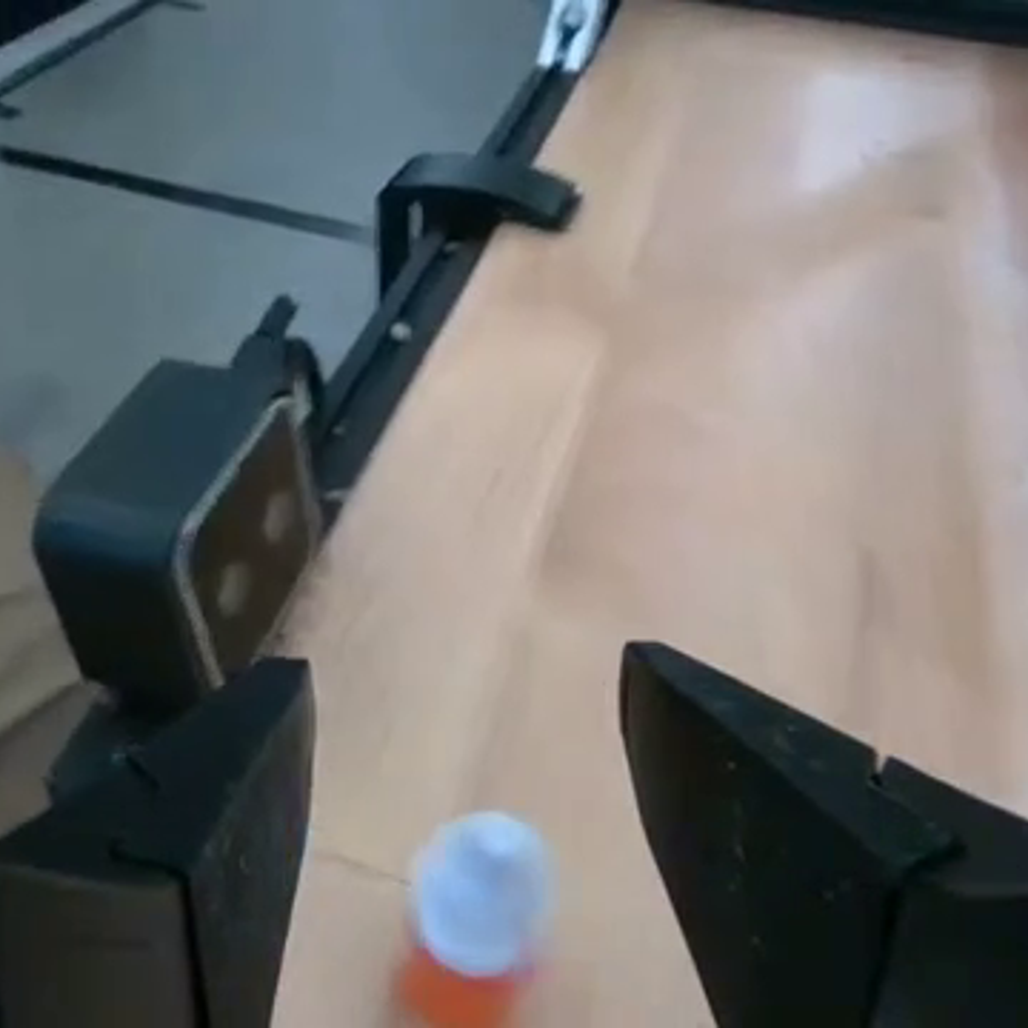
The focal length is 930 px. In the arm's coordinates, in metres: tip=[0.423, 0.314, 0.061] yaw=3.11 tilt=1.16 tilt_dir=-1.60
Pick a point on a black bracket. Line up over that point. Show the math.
Black bracket: at (455, 195)
Going straight down, the gripper lands at: (449, 897)
Offset right in the image: about 0.012 m
Offset up in the image: about 0.222 m
Image right, in the arm's axes = (cos(yaw), sin(yaw)) = (cos(3.11), sin(3.11)) = (-1.000, 0.032)
Image up, in the arm's axes = (-sin(yaw), cos(yaw)) = (-0.032, -1.000)
Move = offset right * image right + offset up * image up = 0.012 * (-1.000, 0.032) + 0.222 * (-0.032, -1.000) = (-0.019, -0.222) m
New position = tip + move = (0.423, 0.314) + (-0.019, -0.222) = (0.404, 0.092) m
Length of the move = sqrt((-0.019)^2 + (-0.222)^2) = 0.223 m
Lined up to begin with (within 0.02 m)? 0.223 >= 0.02, so no
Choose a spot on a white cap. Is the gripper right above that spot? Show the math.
White cap: at (481, 898)
Going straight down, the gripper lands at: (449, 897)
Offset right in the image: about 0.002 m
Offset up in the image: about -0.019 m
Image right, in the arm's axes = (cos(yaw), sin(yaw)) = (cos(3.11), sin(3.11)) = (-1.000, 0.032)
Image up, in the arm's axes = (-sin(yaw), cos(yaw)) = (-0.032, -1.000)
Move = offset right * image right + offset up * image up = 0.002 * (-1.000, 0.032) + (-0.019) * (-0.032, -1.000) = (-0.001, 0.019) m
New position = tip + move = (0.423, 0.314) + (-0.001, 0.019) = (0.422, 0.333) m
Length of the move = sqrt((-0.001)^2 + 0.019^2) = 0.019 m
Lined up (within 0.02 m)? 0.019 < 0.02, so yes
